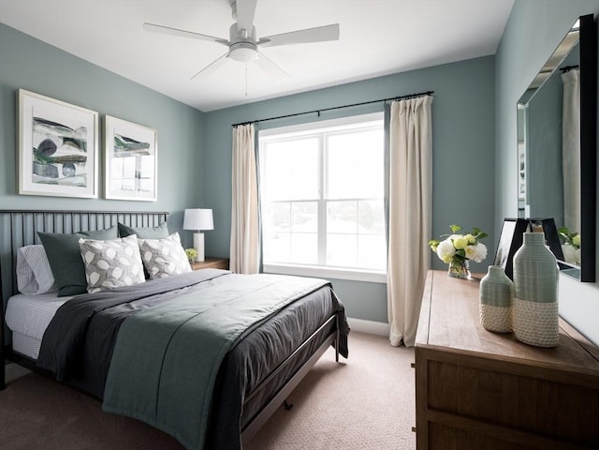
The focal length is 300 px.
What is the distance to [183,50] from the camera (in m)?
2.77

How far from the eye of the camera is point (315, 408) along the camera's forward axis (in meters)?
2.10

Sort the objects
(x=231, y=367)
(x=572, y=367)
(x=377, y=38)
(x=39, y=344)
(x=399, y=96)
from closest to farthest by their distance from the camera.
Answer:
(x=572, y=367) → (x=231, y=367) → (x=39, y=344) → (x=377, y=38) → (x=399, y=96)

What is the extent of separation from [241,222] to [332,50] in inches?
89.4

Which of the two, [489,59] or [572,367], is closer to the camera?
[572,367]

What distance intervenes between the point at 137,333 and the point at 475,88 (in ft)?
11.4

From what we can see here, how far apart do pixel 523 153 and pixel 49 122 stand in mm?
3652

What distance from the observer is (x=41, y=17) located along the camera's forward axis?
2281mm

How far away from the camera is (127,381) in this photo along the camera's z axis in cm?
154

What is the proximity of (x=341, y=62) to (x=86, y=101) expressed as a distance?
2.53 meters

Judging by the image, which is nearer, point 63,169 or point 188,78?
point 63,169

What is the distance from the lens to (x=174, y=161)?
396 cm

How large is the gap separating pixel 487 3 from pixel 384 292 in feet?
8.72

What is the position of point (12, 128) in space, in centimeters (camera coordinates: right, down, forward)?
(-232, -78, 244)

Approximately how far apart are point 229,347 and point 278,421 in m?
0.90

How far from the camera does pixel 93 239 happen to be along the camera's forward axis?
2.58 m

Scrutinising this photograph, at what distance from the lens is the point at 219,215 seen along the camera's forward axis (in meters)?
4.33

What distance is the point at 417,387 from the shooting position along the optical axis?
1018 millimetres

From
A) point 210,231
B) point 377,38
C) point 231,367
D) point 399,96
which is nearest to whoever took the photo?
point 231,367

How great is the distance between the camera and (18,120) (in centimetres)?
244

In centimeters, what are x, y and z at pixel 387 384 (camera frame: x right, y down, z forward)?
(69, 126, 239)

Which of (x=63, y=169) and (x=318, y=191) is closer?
(x=63, y=169)

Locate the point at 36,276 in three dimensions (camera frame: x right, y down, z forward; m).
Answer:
(-2.06, 0.40, 2.37)
